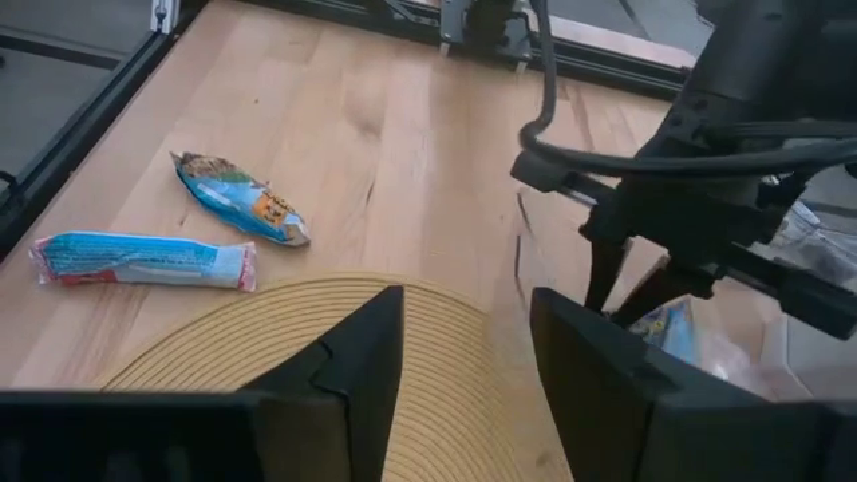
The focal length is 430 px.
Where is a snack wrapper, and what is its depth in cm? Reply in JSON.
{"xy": [230, 193], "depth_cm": 33.2}
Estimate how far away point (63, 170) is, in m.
0.34
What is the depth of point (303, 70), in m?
0.48
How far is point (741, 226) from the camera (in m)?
0.20
